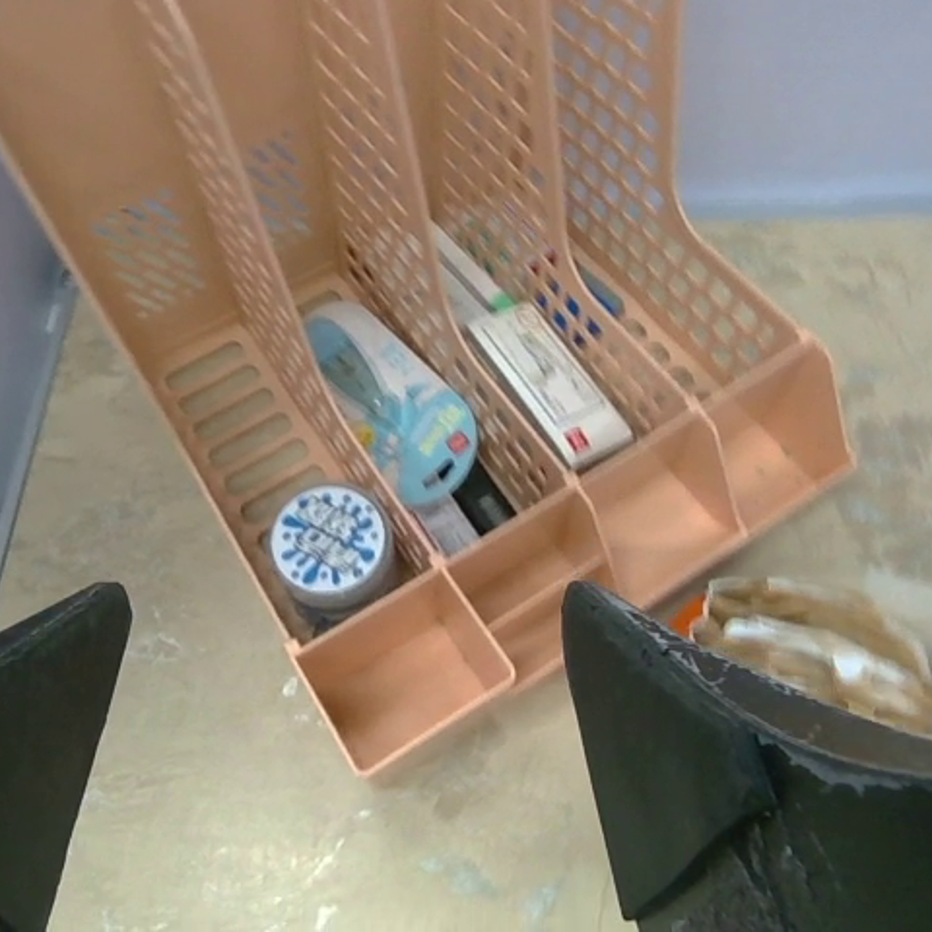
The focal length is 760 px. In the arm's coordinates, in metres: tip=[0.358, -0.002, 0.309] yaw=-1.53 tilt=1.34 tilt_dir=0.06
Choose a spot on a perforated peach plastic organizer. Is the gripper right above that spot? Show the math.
Perforated peach plastic organizer: at (230, 164)
Where the gripper would land: (403, 760)
Error right in the image ≈ -0.062 m
Error up in the image ≈ 0.221 m
Image right, in the arm's axes = (cos(yaw), sin(yaw)) = (cos(-1.53), sin(-1.53)) = (0.041, -0.999)
Image up, in the arm's axes = (-sin(yaw), cos(yaw)) = (0.999, 0.041)
Move = error right × image right + error up × image up = -0.062 × (0.041, -0.999) + 0.221 × (0.999, 0.041) = (0.218, 0.071) m
Target = tip + move = (0.358, -0.002) + (0.218, 0.071) = (0.576, 0.069) m
Distance to move = √(0.218² + 0.071²) = 0.229 m
Lined up (within 0.02 m)? 0.229 ≥ 0.02, so no
